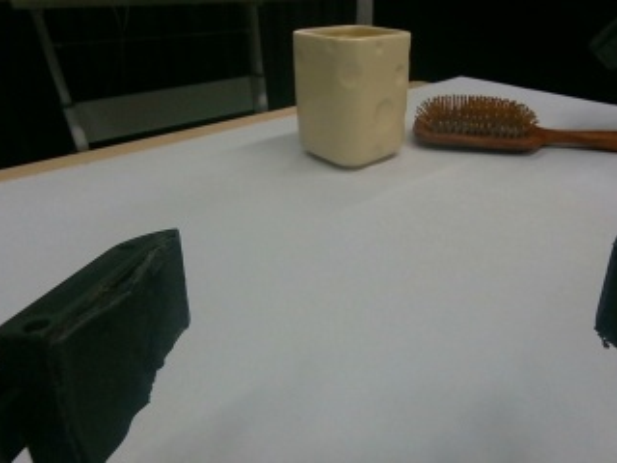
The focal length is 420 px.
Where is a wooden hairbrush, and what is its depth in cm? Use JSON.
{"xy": [467, 120], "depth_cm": 41.7}
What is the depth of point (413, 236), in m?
0.287
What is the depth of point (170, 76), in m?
1.753
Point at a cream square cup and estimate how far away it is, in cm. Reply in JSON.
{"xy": [351, 58], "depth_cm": 32.8}
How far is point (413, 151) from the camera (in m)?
0.423
